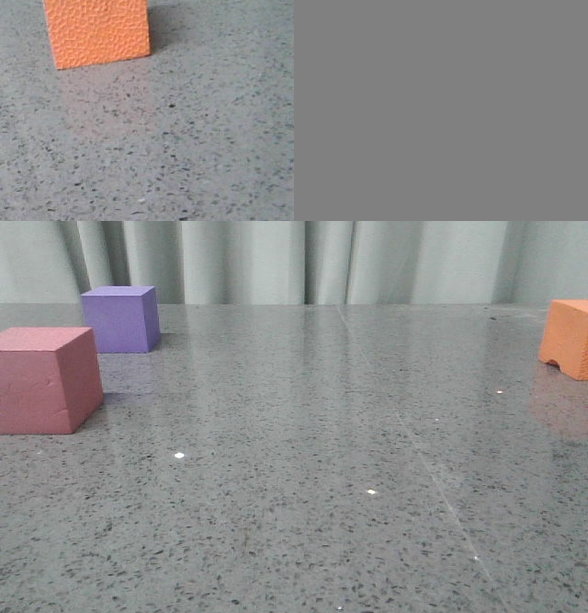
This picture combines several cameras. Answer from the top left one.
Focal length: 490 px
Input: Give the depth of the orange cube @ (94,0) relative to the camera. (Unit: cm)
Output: The depth is 28.9 centimetres.
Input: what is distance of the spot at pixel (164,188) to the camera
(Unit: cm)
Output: It's roughly 20.8 centimetres from the lens.
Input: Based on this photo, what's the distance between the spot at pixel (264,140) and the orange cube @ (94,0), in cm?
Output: Around 12.7 centimetres, point to point.
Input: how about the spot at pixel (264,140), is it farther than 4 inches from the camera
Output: Yes
